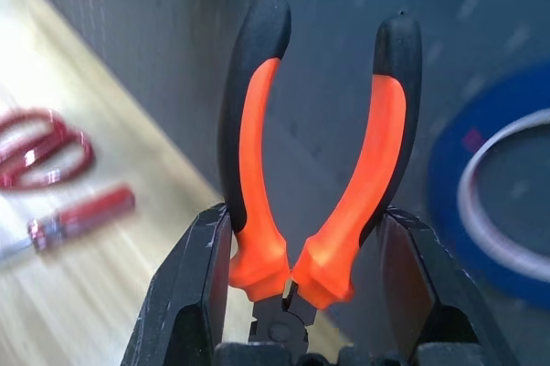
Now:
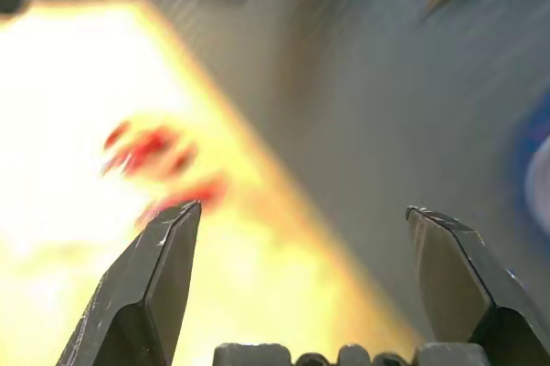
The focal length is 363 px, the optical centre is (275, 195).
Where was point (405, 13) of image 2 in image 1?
[322, 1]
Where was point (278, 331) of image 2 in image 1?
hidden
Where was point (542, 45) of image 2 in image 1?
[464, 52]
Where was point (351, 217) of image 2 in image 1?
[280, 217]
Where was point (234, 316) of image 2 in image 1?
hidden
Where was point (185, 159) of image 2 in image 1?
[93, 156]
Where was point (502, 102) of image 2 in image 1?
[425, 110]
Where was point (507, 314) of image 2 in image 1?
on the gripper
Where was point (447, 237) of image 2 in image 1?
on the gripper
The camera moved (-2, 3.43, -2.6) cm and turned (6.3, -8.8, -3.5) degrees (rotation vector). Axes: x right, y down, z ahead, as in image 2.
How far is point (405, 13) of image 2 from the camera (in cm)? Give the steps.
Match in image 1: (322, 1)
Lens distortion: small
Without the rotation = (322, 1) rotated by (-6.3, 8.8, 3.5) degrees = (387, 49)
Parallax in y = 49 - 13 = 36 px
Pixels from centre = 49 - 195 = -146 px
Depth = (focal length * move down - pixels from centre * move ahead) / parallax = (363 * 3.43 - (-146) * (-2.6)) / 36 = (1245.09 - 379.6) / 36 = 865.49 / 36 = 24.0 cm
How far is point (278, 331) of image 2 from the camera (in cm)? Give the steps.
Match in image 1: hidden, so can't triangulate
Depth by eye: about 30.9 cm
